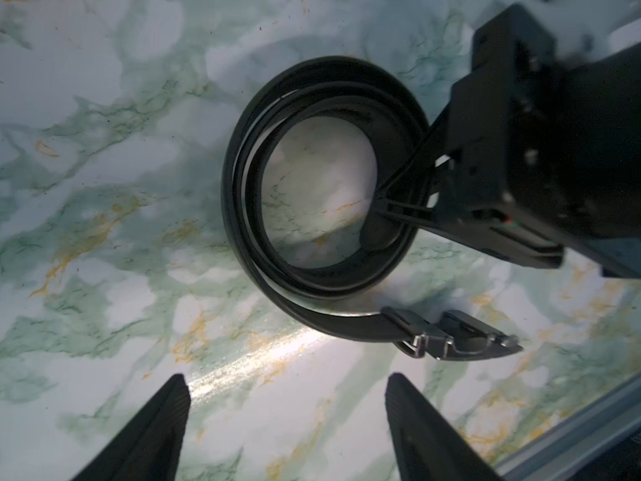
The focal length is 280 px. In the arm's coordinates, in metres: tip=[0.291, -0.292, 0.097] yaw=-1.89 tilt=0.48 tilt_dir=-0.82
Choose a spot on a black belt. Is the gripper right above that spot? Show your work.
Black belt: pixel (245, 202)
Spot straight below the gripper: (248, 304)
Error right in the picture ≈ -0.002 m
Error up in the picture ≈ 0.061 m
Picture right, in the arm's axes = (cos(yaw), sin(yaw)) = (cos(-1.89), sin(-1.89)) = (-0.314, -0.949)
Picture up, in the arm's axes = (-sin(yaw), cos(yaw)) = (0.949, -0.314)
Move = error right × picture right + error up × picture up = -0.002 × (-0.314, -0.949) + 0.061 × (0.949, -0.314) = (0.059, -0.017) m
Goal = tip + move = (0.291, -0.292) + (0.059, -0.017) = (0.350, -0.309) m
Length of the move = √(0.059² + (-0.017)²) = 0.061 m
Lined up (within 0.02 m)? 0.061 ≥ 0.02, so no
